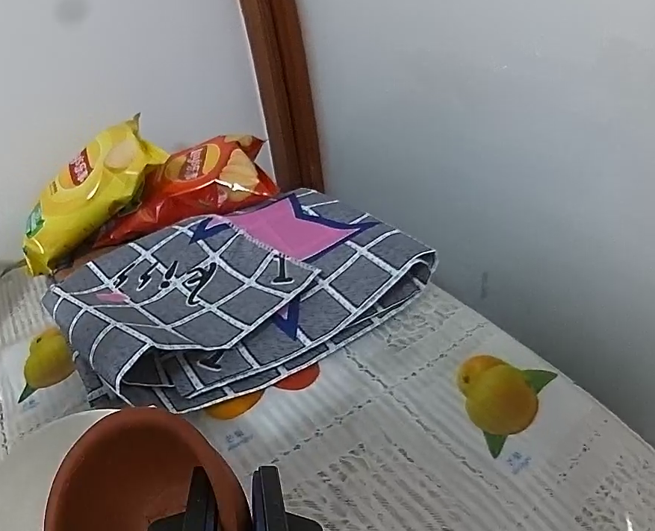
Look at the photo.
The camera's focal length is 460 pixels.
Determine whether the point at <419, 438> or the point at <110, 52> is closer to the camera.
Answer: the point at <419, 438>
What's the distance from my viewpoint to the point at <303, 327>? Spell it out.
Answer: twelve inches
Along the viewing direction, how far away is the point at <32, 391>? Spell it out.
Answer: twelve inches
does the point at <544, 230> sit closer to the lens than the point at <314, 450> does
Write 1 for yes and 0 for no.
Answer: 0
